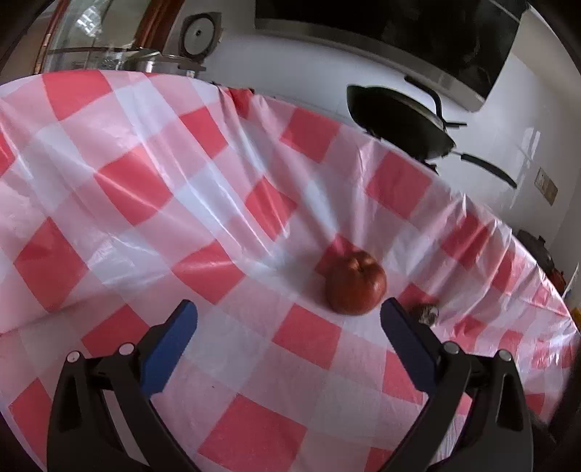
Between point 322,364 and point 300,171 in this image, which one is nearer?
point 322,364

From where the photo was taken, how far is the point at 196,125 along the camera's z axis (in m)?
0.194

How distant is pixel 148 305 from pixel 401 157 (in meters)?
0.277

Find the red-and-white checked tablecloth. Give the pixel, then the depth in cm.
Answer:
(153, 225), 16.0 cm

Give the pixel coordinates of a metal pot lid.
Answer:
(147, 55)

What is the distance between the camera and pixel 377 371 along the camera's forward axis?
6.96 inches

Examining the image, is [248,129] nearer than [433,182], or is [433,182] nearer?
[433,182]

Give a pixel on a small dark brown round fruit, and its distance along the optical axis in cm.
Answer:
(427, 313), 23.0 cm

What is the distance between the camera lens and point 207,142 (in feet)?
0.675

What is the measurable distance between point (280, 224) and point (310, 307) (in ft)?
0.331

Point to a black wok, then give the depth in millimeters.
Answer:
(396, 116), 375 millimeters

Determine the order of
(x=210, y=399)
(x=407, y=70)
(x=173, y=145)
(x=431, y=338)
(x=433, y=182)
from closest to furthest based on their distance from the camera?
(x=431, y=338), (x=210, y=399), (x=173, y=145), (x=433, y=182), (x=407, y=70)

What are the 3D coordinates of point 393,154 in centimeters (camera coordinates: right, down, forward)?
(10.8, -8.8, 20.4)

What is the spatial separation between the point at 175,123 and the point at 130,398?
212mm

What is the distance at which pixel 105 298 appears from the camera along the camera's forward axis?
13.4 centimetres

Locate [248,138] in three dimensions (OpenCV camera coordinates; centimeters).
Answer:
(-4.9, -11.9, 24.4)

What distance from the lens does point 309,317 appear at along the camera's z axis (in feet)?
0.696

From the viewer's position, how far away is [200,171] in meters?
0.194

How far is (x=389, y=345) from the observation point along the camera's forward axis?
0.693ft

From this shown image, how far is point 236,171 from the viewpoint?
234mm

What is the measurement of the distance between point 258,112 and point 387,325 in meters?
0.252

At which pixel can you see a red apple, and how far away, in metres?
(356, 282), 0.204 metres
